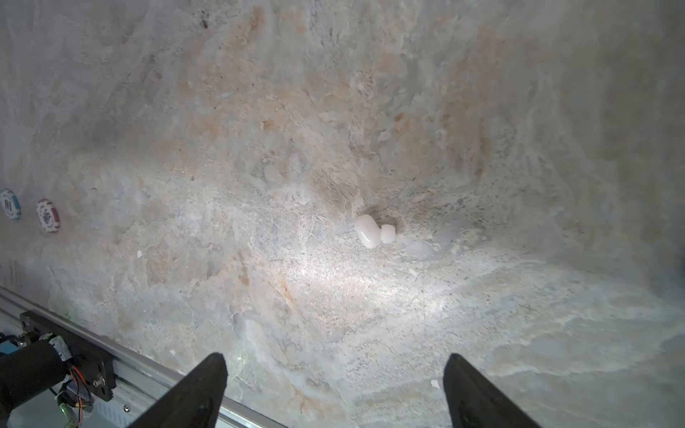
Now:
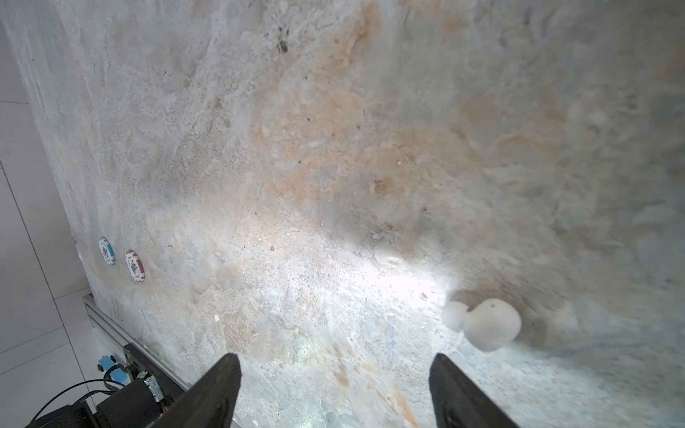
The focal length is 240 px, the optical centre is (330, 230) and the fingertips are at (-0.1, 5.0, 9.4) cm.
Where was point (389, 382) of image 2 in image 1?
[275, 271]
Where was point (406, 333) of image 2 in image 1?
[284, 229]
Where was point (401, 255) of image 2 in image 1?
[279, 172]
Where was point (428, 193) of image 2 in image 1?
[292, 128]
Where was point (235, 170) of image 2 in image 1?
[164, 114]
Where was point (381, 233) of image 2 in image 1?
[267, 158]
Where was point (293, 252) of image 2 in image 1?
[209, 180]
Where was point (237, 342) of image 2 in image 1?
[158, 273]
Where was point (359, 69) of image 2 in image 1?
[253, 47]
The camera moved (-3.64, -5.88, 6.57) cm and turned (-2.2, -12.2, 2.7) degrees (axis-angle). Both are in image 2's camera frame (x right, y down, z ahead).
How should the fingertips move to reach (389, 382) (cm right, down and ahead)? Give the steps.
Match in image 1: (275, 271)
Lens distortion: small
Without the rotation = (275, 271) rotated by (2.2, 12.2, -2.7) degrees = (329, 262)
Disparity in y = 262 - 382 = -120 px
Pixels from centre = 262 - 230 = 32 px
Depth = (focal length * move down - pixels from centre * move ahead) / disparity = (240 * (-5.88) - 32 * 6.57) / (-120) = (-1411.2 - 210.24) / (-120) = -1621.44 / (-120) = 13.5 cm
Right of the camera ≈ 3.4 cm
Down from the camera ≈ 8.0 cm
From the fingertips = (right, down, depth) - fingertips = (3.4, 8.0, 13.5) - (-0.1, 5.0, 9.4) = (3.5, 3.0, 4.1) cm
Between the fingers? no
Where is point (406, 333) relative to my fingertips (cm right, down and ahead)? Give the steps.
Match in image 1: (284, 229)
Lens distortion: small
Without the rotation = (284, 229) rotated by (2.2, 12.2, -2.7) degrees = (335, 221)
Disparity in y = 221 - 333 = -112 px
Pixels from centre = 221 - 230 = -9 px
Depth = (focal length * move down - pixels from centre * move ahead) / disparity = (240 * (-5.88) - (-9) * 6.57) / (-112) = (-1411.2 - (-59.13)) / (-112) = -1352.07 / (-112) = 12.1 cm
Right of the camera ≈ 3.9 cm
Down from the camera ≈ 4.8 cm
From the fingertips = (right, down, depth) - fingertips = (3.9, 4.8, 12.1) - (-0.1, 5.0, 9.4) = (4.0, -0.2, 2.7) cm
Between the fingers? no
